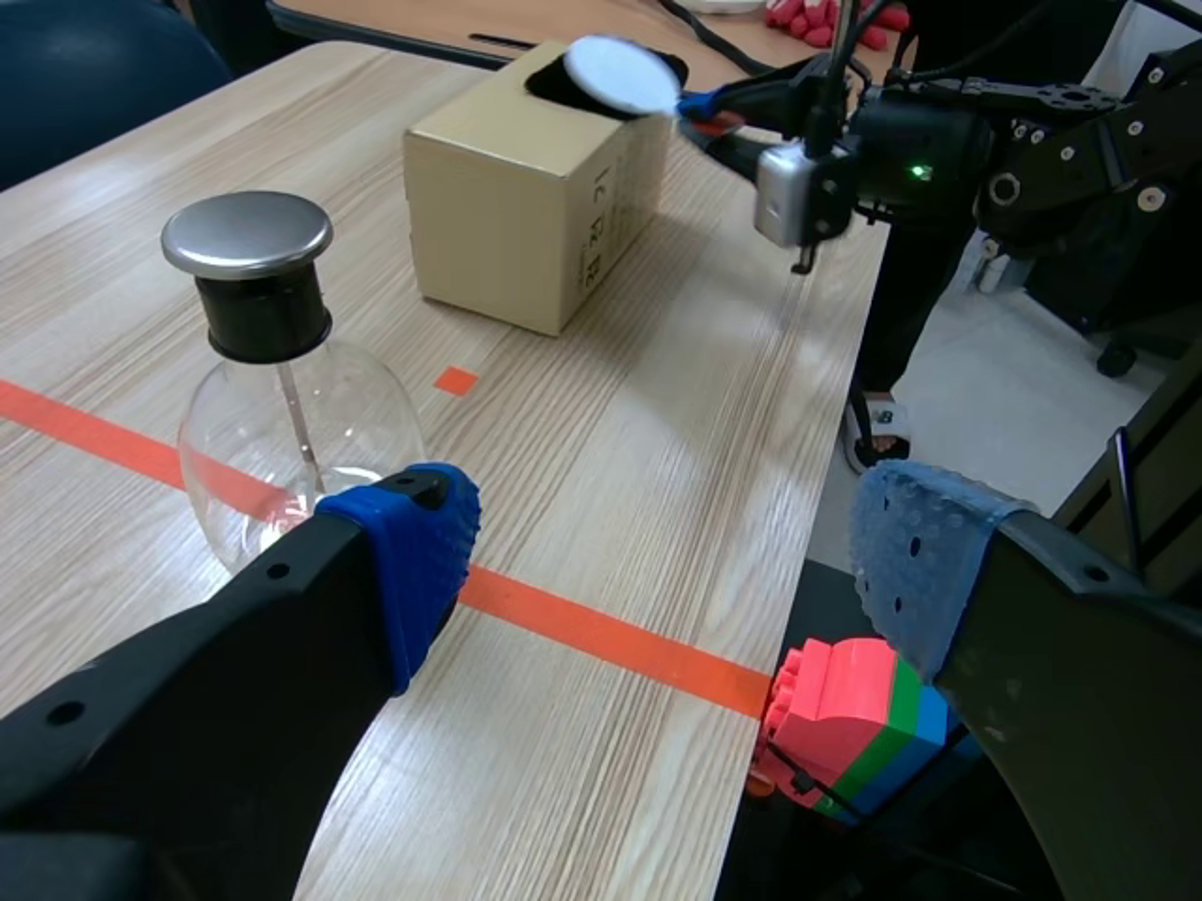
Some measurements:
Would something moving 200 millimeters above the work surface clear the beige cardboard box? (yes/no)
yes

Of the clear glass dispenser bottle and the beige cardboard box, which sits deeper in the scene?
the beige cardboard box

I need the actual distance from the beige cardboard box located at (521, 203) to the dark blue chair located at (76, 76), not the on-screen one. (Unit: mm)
about 461 millimeters

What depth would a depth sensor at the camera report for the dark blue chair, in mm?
about 583 millimeters

